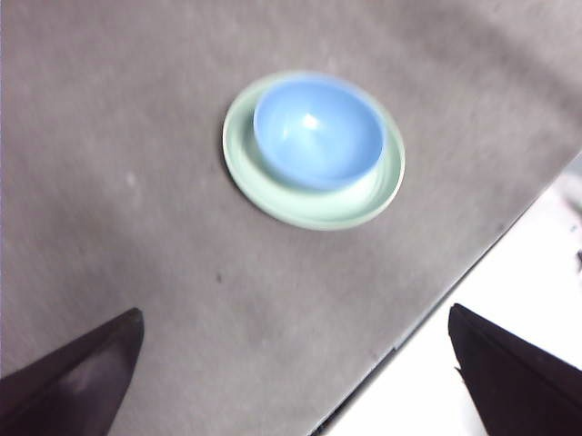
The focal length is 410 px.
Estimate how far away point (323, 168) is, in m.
0.455
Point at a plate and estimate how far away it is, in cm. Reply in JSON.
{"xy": [363, 201], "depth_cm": 44.8}
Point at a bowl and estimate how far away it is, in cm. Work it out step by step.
Position in the image: (317, 132)
Edges: (260, 150), (378, 111)
Apparent span = sqrt((378 - 260)^2 + (150 - 111)^2) = 124 px
Actual span: about 13.4 cm
Depth = focal length * actual span / apparent span = 410 * 13.4 / 124 = 44.3 cm
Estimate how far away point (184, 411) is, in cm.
33.3
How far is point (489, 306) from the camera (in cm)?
43.1
